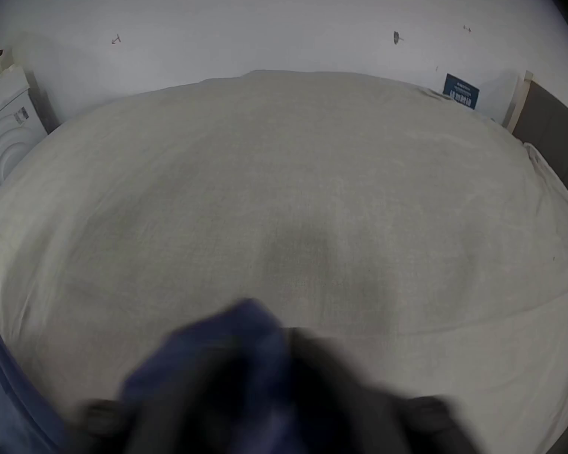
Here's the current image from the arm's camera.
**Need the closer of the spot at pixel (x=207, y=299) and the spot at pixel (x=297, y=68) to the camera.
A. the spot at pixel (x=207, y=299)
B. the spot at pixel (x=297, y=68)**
A.

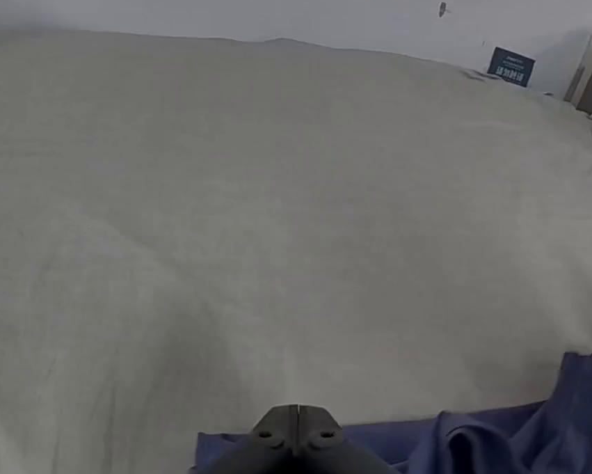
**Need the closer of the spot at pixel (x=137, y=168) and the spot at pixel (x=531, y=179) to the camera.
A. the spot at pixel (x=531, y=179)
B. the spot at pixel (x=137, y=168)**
B.

